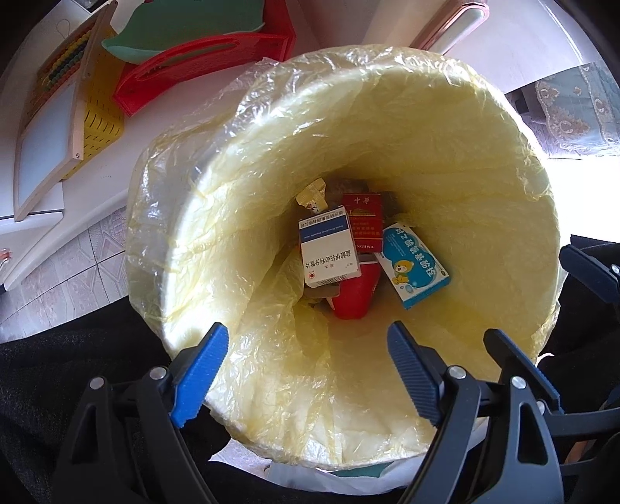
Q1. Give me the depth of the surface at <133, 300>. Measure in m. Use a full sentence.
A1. From the lens, the surface at <133, 300> is about 0.085 m away.

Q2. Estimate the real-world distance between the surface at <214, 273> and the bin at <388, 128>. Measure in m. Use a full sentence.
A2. The straight-line distance between the surface at <214, 273> and the bin at <388, 128> is 0.141 m.

